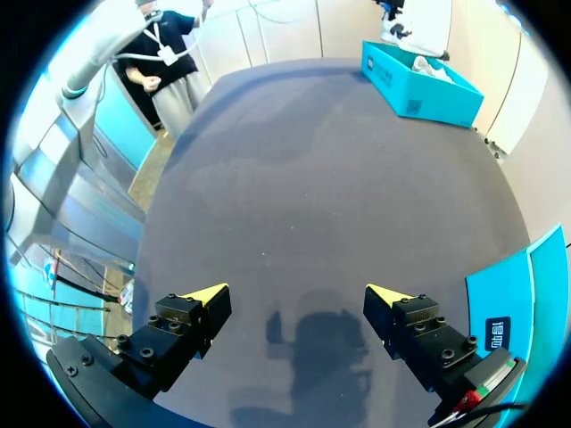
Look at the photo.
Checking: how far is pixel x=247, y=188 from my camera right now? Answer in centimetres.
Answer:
33.5 centimetres
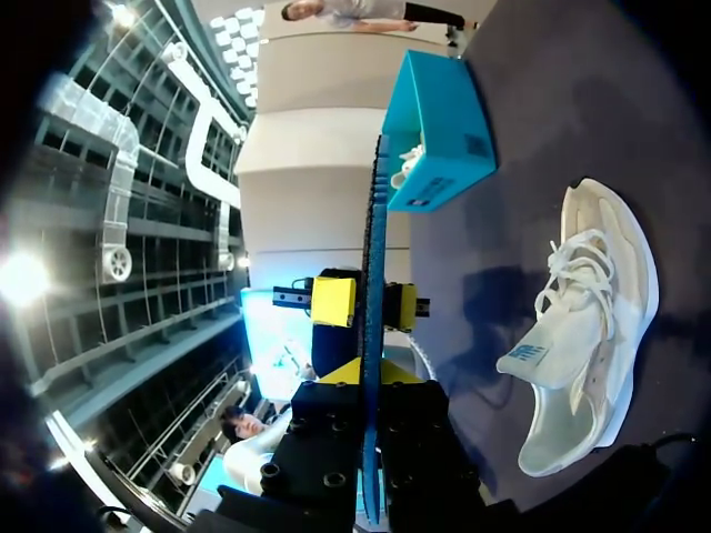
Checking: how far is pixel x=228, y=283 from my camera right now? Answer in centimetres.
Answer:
639.5 centimetres
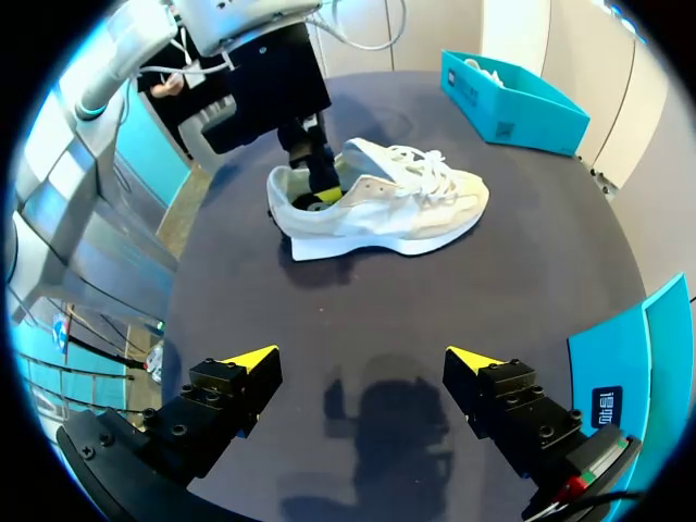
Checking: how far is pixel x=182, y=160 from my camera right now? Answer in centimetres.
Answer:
180.9 centimetres
